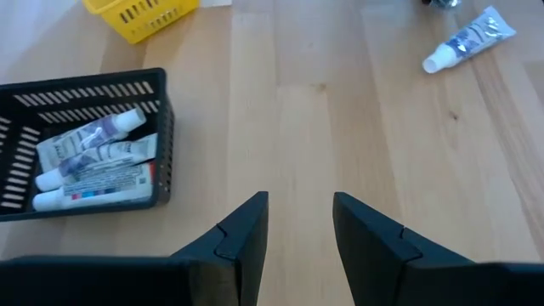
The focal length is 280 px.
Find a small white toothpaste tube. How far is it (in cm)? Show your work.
Position in the image: (116, 155)
Opposite edges: (93, 148), (100, 173)
Size in pixels = sqrt((100 - 93)**2 + (173 - 148)**2) = 26 px
Real size ~ 2.2 cm
Depth = focal length * real size / size in pixels = 280 * 2.2 / 26 = 23.7 cm
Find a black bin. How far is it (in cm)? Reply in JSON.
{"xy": [49, 106], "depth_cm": 24.1}
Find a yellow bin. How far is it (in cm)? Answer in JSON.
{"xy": [137, 17], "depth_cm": 27.1}
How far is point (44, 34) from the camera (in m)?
0.315
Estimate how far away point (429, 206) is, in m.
0.218
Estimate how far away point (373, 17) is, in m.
0.290
